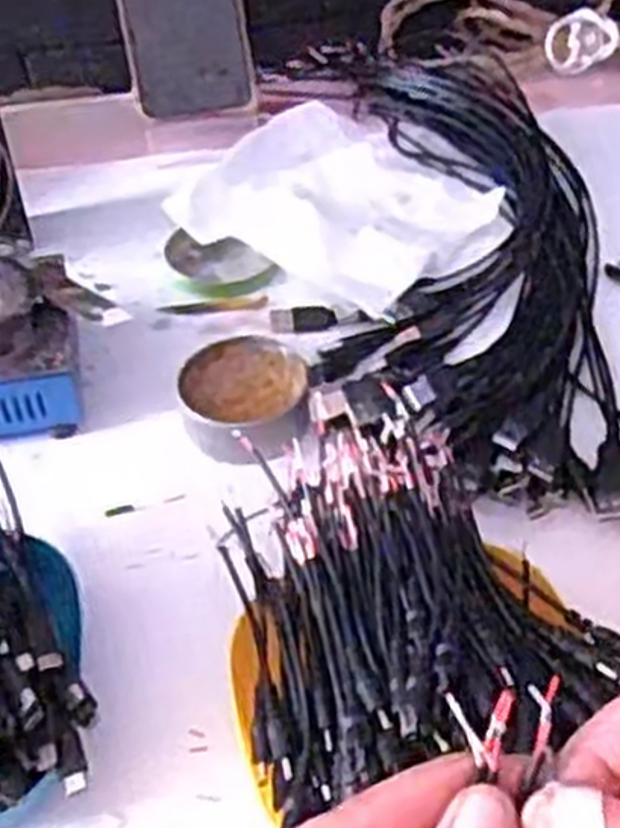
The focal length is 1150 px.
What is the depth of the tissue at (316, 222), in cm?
68.1
